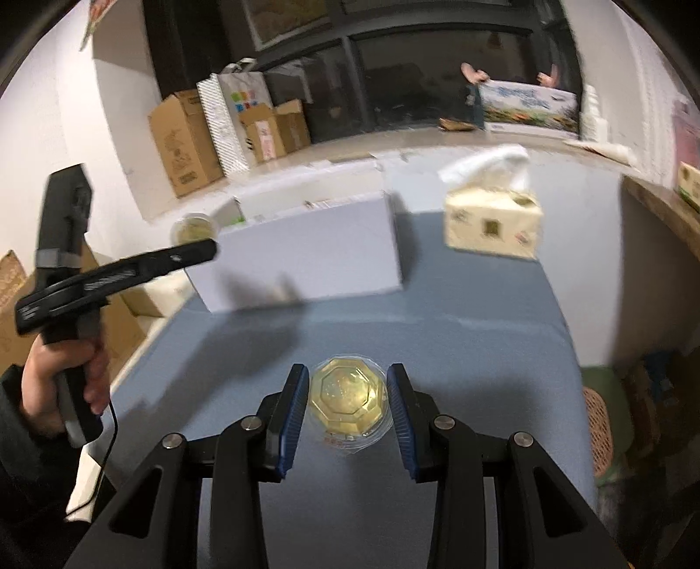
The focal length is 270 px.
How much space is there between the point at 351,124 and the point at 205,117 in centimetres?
55.7

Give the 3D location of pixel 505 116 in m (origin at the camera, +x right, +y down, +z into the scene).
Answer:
(0.434, -0.505, 0.499)

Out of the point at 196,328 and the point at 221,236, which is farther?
the point at 196,328

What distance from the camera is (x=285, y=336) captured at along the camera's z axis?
302mm

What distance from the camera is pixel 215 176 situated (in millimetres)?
805

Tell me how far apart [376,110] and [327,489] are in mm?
1091

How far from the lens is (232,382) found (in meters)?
0.262

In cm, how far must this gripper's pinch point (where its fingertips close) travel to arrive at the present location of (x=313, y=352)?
14.7

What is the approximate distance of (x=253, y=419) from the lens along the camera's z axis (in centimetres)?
7.8

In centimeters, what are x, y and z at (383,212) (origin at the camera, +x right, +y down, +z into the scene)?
(3.9, -9.0, 25.9)

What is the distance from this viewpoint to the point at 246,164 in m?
0.800

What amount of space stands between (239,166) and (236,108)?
0.230 m

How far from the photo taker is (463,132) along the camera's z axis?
552 mm

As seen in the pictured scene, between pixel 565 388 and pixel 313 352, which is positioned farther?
pixel 313 352

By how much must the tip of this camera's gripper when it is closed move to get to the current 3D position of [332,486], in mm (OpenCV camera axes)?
(-10, 97, 34)

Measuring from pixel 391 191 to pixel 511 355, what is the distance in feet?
1.255

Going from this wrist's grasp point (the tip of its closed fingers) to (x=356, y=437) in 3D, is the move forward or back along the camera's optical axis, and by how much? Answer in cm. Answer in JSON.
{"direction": "back", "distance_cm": 2.4}

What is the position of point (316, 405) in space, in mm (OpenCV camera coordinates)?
(-13, 47, 118)

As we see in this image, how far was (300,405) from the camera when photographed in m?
0.098

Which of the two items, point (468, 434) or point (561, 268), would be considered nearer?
point (468, 434)

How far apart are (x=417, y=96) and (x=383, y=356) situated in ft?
3.146

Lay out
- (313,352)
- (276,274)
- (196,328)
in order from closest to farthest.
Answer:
1. (313,352)
2. (276,274)
3. (196,328)

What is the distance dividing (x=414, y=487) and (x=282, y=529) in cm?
10.0

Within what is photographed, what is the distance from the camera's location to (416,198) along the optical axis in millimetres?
476

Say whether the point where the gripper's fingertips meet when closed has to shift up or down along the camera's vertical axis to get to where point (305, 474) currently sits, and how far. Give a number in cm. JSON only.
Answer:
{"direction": "down", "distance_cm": 9.4}

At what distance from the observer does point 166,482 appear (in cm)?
4.5

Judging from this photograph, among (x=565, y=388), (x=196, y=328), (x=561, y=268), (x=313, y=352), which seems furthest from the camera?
(x=561, y=268)
